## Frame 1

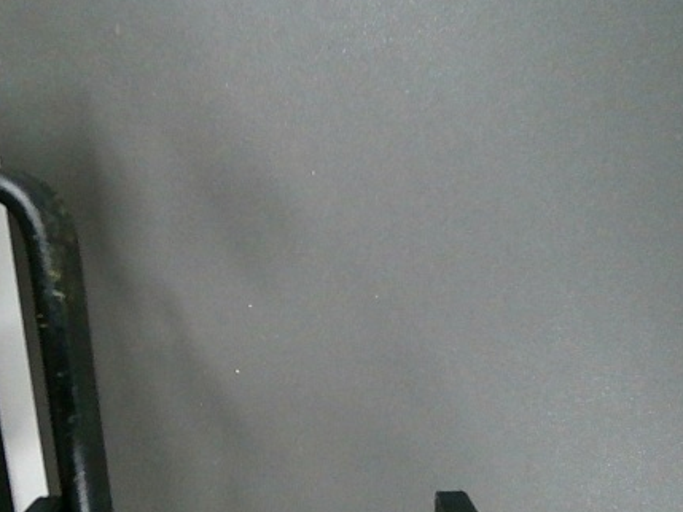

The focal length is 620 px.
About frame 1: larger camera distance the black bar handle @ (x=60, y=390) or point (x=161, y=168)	Point (x=161, y=168)
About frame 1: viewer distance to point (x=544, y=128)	27.4 centimeters
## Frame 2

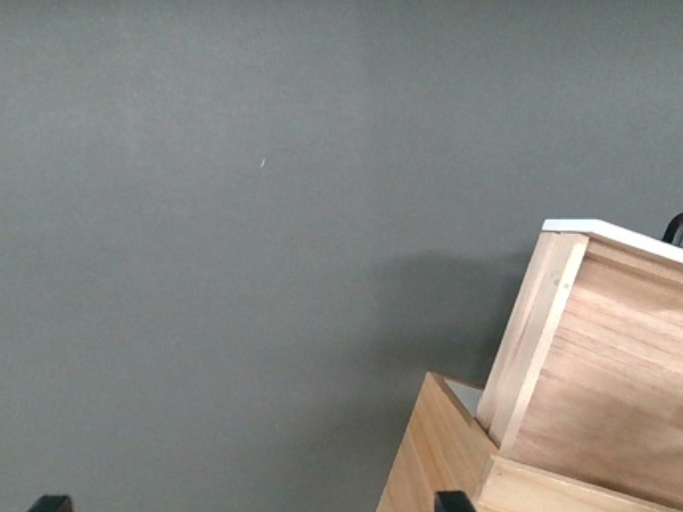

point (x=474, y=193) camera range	59.0 centimeters
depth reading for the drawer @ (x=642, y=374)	48.9 centimeters
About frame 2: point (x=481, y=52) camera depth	57.6 centimeters
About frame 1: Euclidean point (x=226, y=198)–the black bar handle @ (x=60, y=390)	16.1 centimeters
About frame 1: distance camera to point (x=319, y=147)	27.8 centimeters
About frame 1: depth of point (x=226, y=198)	28.1 centimeters
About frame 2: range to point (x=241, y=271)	58.3 centimeters
